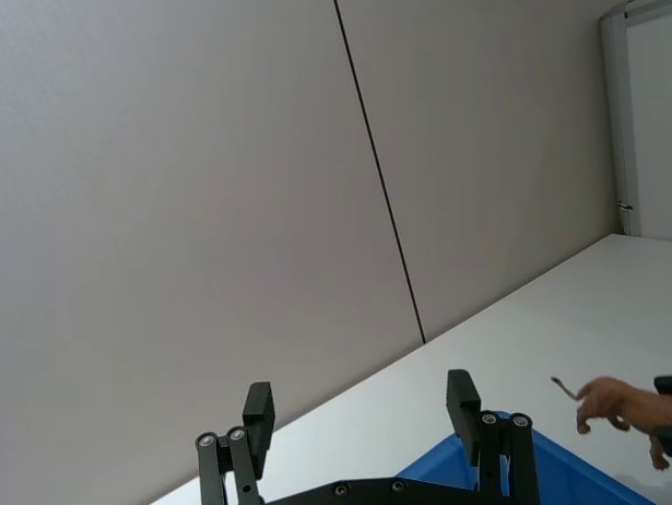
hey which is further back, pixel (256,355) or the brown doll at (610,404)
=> pixel (256,355)
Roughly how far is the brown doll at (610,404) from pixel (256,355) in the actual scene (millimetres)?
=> 359 millimeters
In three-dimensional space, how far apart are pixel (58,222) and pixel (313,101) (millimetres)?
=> 290 millimeters
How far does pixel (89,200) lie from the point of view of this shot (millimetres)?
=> 411 millimeters
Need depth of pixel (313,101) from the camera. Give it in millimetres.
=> 491 millimeters
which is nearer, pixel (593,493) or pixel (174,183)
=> pixel (593,493)
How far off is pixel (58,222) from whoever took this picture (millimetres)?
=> 403 millimeters
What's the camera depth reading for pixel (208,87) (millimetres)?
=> 440 millimeters
